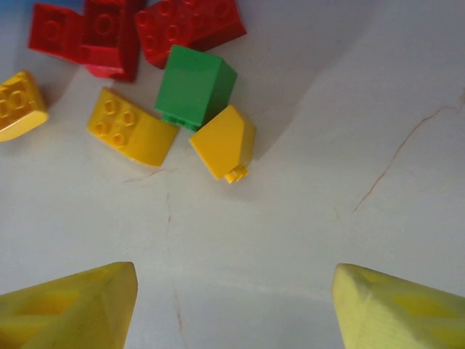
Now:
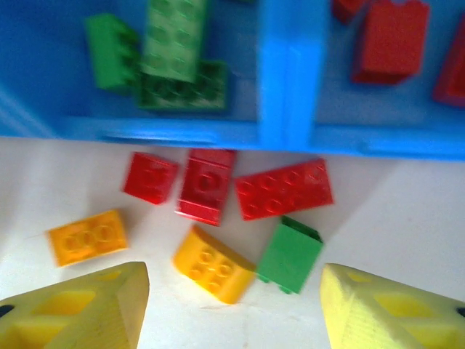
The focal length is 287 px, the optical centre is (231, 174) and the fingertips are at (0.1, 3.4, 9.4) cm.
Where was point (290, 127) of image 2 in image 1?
out of view
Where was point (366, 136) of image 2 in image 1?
out of view
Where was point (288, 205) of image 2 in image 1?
[189, 30]
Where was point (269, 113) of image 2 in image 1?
out of view
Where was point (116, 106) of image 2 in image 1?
out of view
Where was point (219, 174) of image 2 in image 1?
[118, 10]
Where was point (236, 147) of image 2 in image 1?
out of view
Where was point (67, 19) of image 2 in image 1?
out of view
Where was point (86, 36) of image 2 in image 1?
out of view
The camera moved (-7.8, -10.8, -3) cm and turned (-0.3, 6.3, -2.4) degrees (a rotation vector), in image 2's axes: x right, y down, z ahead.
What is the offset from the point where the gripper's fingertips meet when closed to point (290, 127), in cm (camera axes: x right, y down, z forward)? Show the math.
In image 1: out of view, so can't triangulate
Depth ≈ 13.6 cm
Right of the camera = (x - centre x) * depth / focal length = (290 - 231) * 13.6 / 287 = 2.8 cm
Down from the camera = (y - centre y) * depth / focal length = (127 - 174) * 13.6 / 287 = -2.2 cm
From the fingertips = (right, down, depth) - fingertips = (2.8, -2.2, 13.6) - (0.1, 3.4, 9.4) = (2.7, -5.6, 4.2) cm
Between the fingers? no
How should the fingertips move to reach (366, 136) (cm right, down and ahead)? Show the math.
In image 1: out of view, so can't triangulate
Depth ≈ 14.8 cm
Right of the camera = (x - centre x) * depth / focal length = (366 - 231) * 14.8 / 287 = 7.0 cm
Down from the camera = (y - centre y) * depth / focal length = (136 - 174) * 14.8 / 287 = -2.0 cm
From the fingertips = (right, down, depth) - fingertips = (7.0, -2.0, 14.8) - (0.1, 3.4, 9.4) = (6.9, -5.4, 5.4) cm
Between the fingers? no
